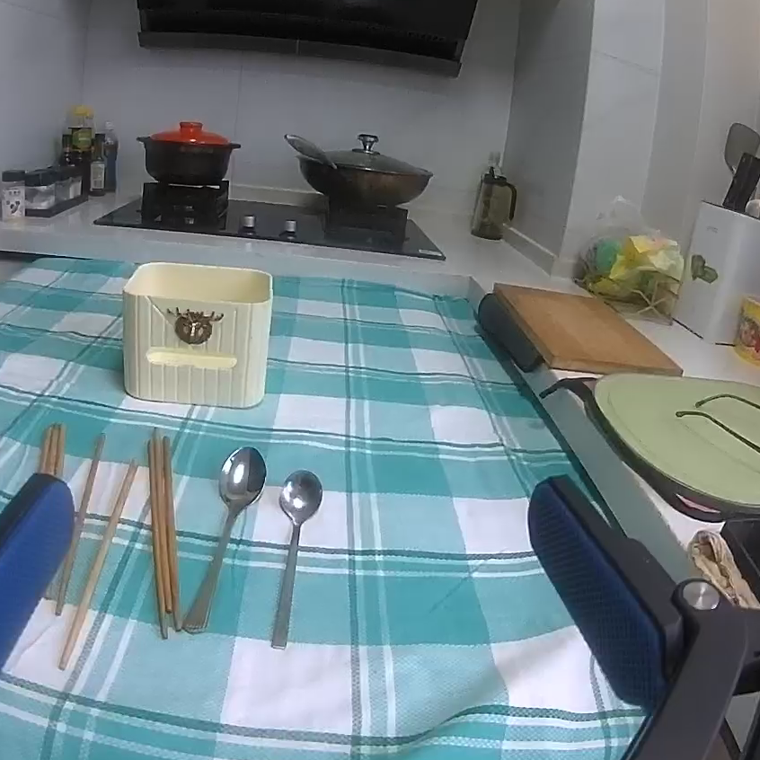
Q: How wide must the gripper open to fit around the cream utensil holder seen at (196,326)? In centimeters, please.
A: 15.4 centimeters.
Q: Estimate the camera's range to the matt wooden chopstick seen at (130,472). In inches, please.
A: 18.3 inches.
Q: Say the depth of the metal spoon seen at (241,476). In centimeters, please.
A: 46.5 centimeters.
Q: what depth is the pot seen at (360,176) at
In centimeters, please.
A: 115.4 centimeters.
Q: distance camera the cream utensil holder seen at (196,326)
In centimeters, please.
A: 56.6 centimeters.
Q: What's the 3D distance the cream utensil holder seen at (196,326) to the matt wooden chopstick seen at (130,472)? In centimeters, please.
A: 16.9 centimeters.
